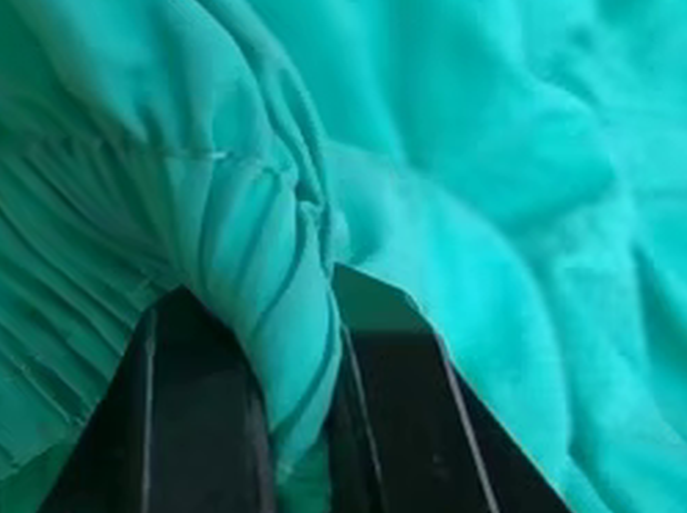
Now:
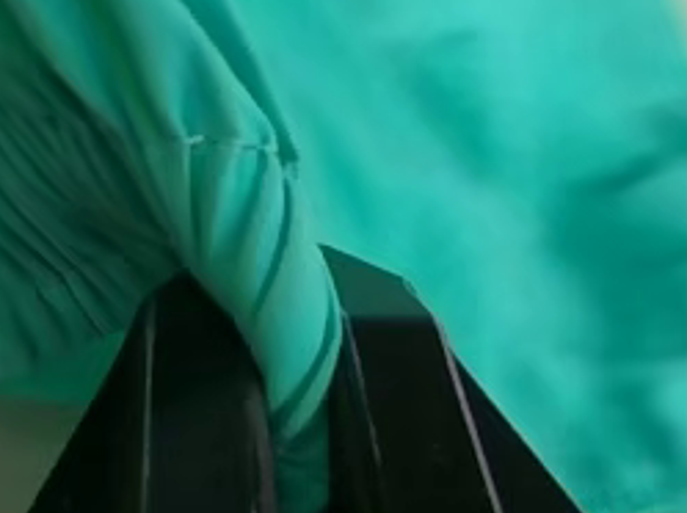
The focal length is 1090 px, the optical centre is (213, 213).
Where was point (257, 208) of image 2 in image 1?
moved
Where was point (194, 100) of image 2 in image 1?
moved
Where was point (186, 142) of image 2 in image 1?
moved
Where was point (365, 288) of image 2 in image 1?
on the gripper
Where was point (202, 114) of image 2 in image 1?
moved
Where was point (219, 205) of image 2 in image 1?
moved
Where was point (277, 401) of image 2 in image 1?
on the gripper
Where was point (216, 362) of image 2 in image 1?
on the gripper
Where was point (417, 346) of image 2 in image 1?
on the gripper
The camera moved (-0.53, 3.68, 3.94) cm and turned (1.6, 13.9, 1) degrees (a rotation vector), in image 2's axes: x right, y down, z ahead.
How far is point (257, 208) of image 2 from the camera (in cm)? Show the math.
Match in image 1: it moved, so can't triangulate
Depth by eye ≈ 7.2 cm
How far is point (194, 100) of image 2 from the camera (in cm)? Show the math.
Match in image 1: it moved, so can't triangulate
Depth by eye ≈ 7.7 cm
